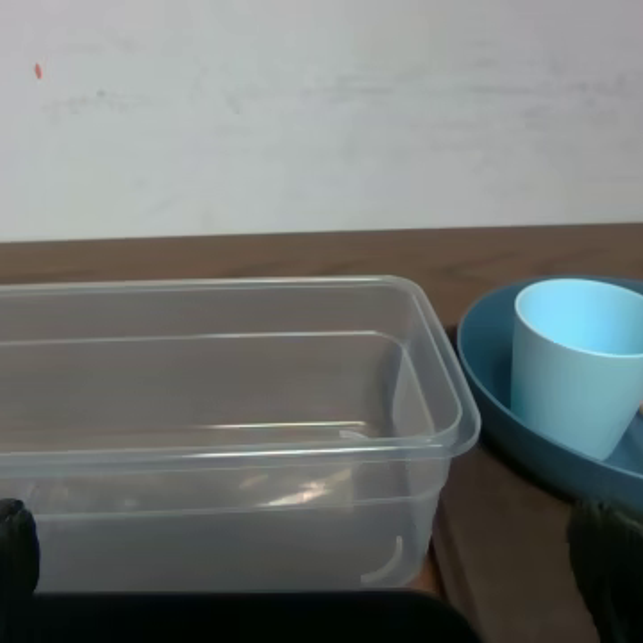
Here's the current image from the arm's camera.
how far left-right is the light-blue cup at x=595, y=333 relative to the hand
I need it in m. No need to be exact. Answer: right by 0.17 meters
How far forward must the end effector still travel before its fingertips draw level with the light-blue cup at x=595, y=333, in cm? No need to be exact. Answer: approx. 22 centimeters
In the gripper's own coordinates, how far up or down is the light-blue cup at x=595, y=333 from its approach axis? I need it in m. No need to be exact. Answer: down by 0.08 meters
